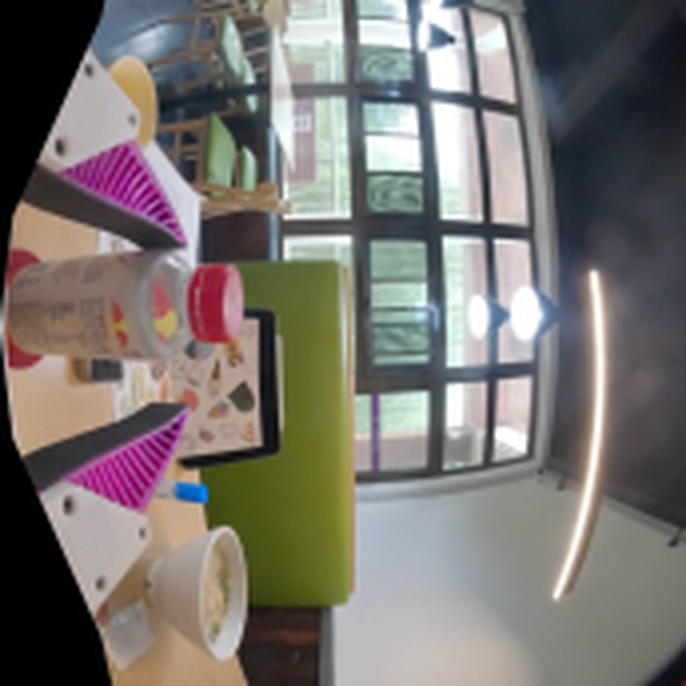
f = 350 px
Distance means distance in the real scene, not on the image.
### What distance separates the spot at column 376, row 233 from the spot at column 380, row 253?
0.18 m or so.

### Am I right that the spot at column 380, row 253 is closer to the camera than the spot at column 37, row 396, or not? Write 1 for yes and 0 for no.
0

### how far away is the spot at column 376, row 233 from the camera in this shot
Somewhere near 2.88 m.

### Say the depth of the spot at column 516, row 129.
2.68 m, roughly.

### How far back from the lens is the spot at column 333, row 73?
The spot at column 333, row 73 sits about 2.54 m away.

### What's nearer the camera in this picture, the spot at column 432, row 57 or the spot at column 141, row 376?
Closer: the spot at column 141, row 376

